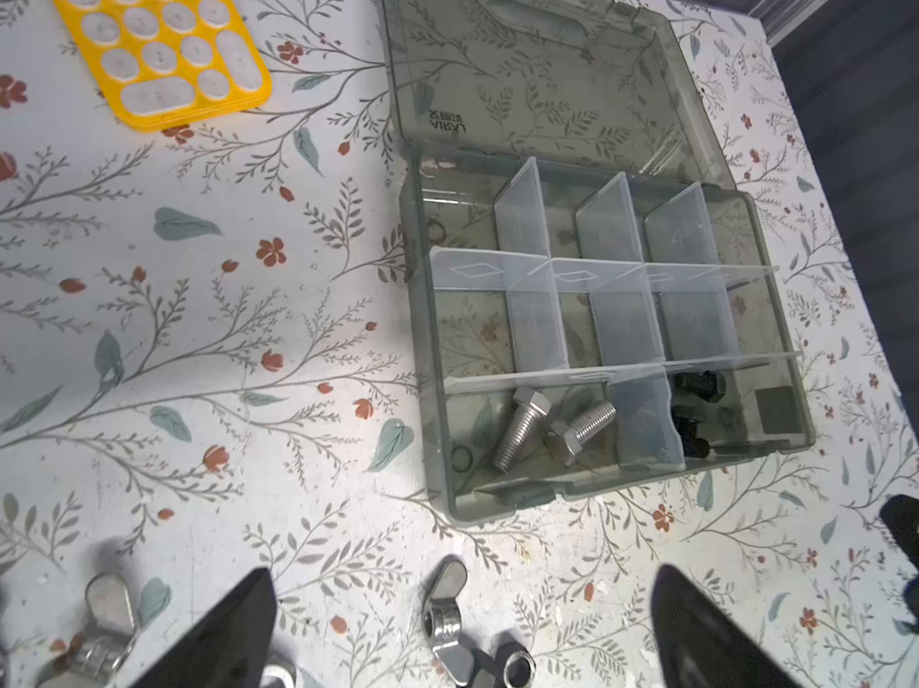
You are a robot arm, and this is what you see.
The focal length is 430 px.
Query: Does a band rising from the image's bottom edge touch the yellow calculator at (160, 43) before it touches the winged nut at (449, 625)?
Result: No.
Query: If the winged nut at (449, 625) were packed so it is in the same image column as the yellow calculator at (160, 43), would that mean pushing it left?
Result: Yes.
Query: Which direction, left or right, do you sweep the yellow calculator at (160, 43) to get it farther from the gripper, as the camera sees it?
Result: Left.
